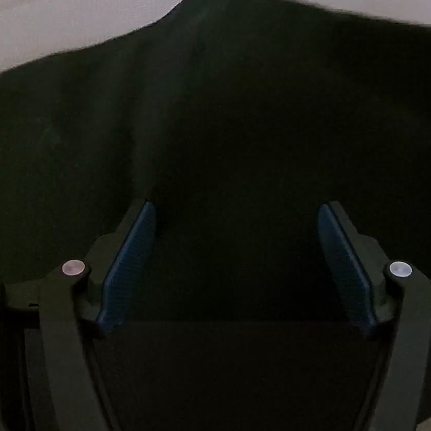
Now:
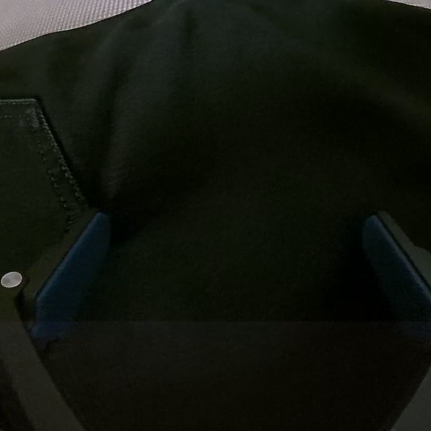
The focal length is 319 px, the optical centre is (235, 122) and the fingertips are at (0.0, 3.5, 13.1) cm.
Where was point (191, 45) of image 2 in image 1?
[202, 63]
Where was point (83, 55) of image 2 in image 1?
[96, 73]
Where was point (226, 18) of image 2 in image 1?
[232, 38]
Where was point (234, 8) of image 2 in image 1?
[239, 29]
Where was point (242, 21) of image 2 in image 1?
[248, 40]
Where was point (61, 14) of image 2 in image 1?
[65, 34]
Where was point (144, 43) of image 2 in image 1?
[157, 61]
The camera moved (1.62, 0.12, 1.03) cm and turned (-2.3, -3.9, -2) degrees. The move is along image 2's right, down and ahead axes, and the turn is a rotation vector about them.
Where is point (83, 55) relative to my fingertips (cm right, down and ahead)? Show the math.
Same point in image 1: (96, 73)
Lens distortion: too large to triangulate
Depth by eye ≈ 13.9 cm
Right of the camera ≈ -7.3 cm
Down from the camera ≈ -3.2 cm
From the fingertips = (right, down, depth) - fingertips = (-7.3, -3.2, 13.9) - (0.0, 3.5, 13.1) = (-7.3, -6.7, 0.8) cm
If I closed now, would that point be between the fingertips? no
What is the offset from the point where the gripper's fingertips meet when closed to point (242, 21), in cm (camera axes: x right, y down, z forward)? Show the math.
Same point in image 1: (248, 40)
Lens distortion: small
Without the rotation = (248, 40) rotated by (2.3, 3.9, 2) degrees = (273, 27)
Disparity in x = 273 - 242 = 31 px
Pixels from centre = 273 - 235 = 38 px
Depth = (focal length × move right - pixels from centre × move ahead) / disparity = (319 × 1.62 - 38 × 1.03) / 31 = (516.78 - 39.14) / 31 = 477.64 / 31 = 15.4 cm
Right of the camera = (x - centre x) × depth / focal length = (242 - 235) × 15.4 / 319 = 0.3 cm
Down from the camera = (y - centre y) × depth / focal length = (21 - 122) × 15.4 / 319 = -4.9 cm
From the fingertips = (right, down, depth) - fingertips = (0.3, -4.9, 15.4) - (0.0, 3.5, 13.1) = (0.3, -8.4, 2.3) cm
If I closed now, would that point be between the fingertips? no
